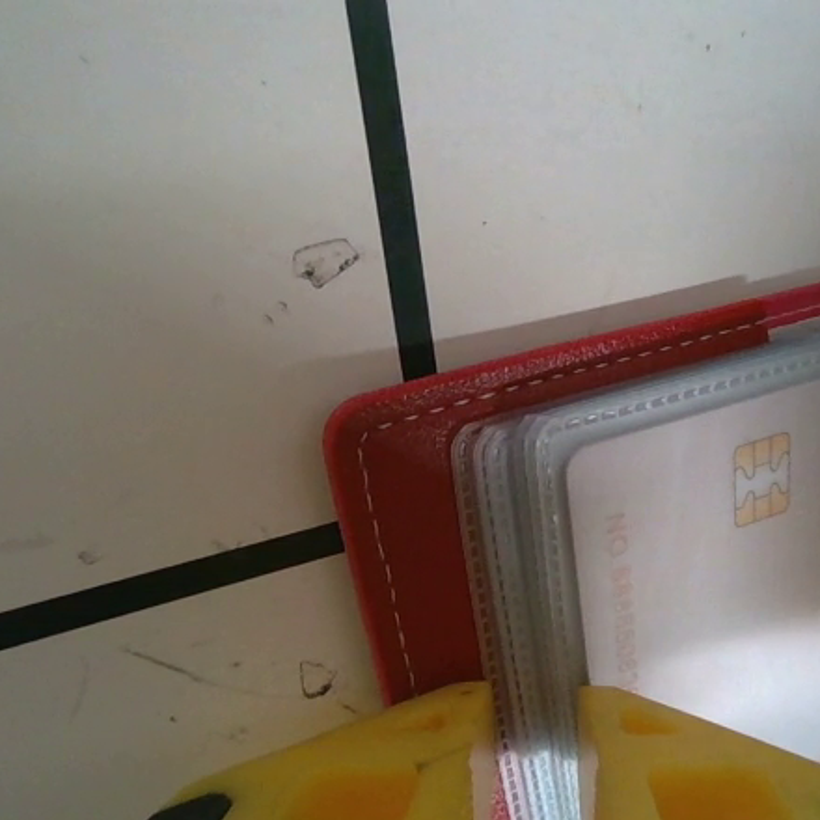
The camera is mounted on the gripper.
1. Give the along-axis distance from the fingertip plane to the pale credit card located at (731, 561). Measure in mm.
12 millimeters
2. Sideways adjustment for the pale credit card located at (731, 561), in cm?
2.6 centimeters right
